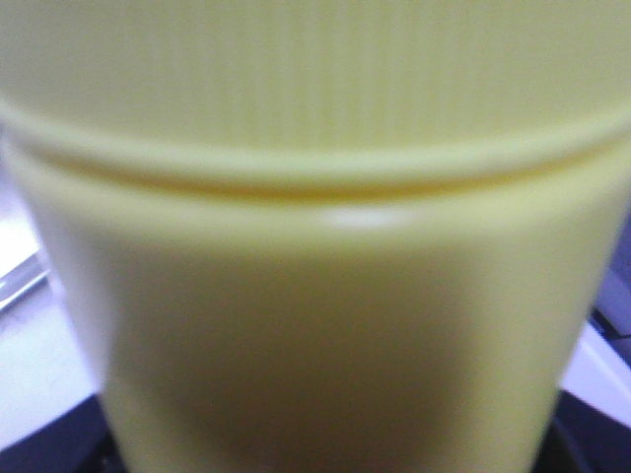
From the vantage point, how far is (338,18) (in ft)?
0.651

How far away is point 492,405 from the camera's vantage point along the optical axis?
0.225 feet

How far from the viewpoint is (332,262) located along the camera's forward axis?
3.01 inches

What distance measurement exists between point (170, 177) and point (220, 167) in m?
0.011

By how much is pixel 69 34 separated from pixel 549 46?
23.5 centimetres

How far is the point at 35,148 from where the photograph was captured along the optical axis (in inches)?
8.78

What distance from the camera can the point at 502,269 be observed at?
22.2 cm

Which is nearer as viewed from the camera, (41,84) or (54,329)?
(41,84)

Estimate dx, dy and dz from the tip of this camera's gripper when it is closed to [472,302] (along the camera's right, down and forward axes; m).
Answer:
(0.051, -0.006, 0.047)

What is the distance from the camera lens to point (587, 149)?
0.312 meters

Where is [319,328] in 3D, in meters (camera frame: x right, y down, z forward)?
(0.001, 0.014, 0.065)

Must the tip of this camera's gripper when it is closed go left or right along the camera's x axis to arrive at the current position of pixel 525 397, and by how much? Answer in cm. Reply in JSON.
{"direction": "right", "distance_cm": 2.5}

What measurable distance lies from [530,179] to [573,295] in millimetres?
90

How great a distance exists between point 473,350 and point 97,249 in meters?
0.123

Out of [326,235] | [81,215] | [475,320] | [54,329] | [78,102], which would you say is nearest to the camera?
[326,235]

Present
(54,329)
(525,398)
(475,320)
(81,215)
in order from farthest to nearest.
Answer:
(54,329) > (81,215) > (475,320) > (525,398)

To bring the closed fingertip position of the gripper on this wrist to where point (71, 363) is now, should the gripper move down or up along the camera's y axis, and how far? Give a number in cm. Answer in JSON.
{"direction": "down", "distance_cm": 3.6}

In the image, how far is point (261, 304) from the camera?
0.066 m

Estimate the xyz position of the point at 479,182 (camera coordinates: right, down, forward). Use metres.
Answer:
(0.087, -0.022, 0.252)

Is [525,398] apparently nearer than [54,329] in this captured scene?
Yes

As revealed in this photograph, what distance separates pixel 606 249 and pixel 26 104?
1.221 ft

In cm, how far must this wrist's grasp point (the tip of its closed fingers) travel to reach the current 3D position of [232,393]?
3.9

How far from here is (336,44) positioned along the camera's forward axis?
201 millimetres

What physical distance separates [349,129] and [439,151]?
5.7 cm

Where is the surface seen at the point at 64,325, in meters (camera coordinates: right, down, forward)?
(-0.123, 0.050, 0.244)

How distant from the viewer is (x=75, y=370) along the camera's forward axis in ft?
0.787

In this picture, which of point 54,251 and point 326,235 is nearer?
point 326,235
